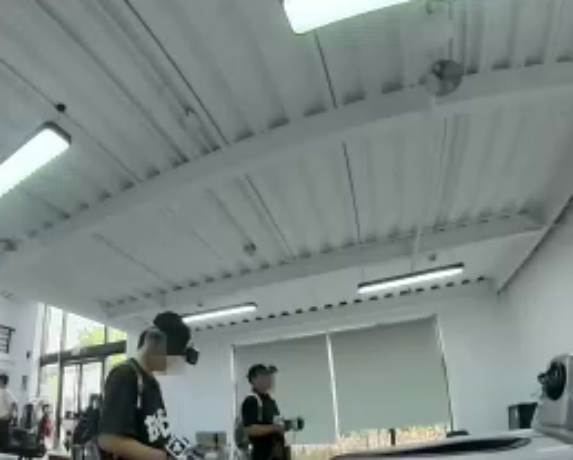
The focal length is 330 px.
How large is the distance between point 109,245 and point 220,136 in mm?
1702

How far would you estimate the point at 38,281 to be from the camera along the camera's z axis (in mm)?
3216

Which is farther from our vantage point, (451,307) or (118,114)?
(451,307)

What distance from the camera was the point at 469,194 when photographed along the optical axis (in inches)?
122.67

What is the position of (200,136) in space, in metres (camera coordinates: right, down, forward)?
(-0.525, -0.620, 2.184)

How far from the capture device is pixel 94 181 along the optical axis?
89.58 inches

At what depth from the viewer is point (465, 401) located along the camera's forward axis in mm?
4475

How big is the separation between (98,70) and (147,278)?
2714mm

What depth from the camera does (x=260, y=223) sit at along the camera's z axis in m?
3.16

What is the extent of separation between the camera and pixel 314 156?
8.271 feet

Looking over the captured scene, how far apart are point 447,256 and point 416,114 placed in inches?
105.80

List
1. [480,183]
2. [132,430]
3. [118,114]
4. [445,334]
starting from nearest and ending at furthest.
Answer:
[132,430] < [118,114] < [480,183] < [445,334]

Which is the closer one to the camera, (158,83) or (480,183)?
(158,83)

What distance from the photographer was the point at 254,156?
7.125 ft

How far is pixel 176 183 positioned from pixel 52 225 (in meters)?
1.35

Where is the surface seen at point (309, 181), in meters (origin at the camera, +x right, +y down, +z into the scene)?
(0.183, -0.380, 2.754)

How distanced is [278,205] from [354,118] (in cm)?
108.5

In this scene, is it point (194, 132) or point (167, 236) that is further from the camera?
point (167, 236)

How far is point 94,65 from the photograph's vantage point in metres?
1.59

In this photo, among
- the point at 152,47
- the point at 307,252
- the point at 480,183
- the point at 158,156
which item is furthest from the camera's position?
the point at 307,252

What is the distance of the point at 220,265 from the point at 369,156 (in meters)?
2.00

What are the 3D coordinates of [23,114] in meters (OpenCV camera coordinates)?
(-1.492, -0.808, 1.662)

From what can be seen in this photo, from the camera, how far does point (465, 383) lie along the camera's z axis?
15.101 feet
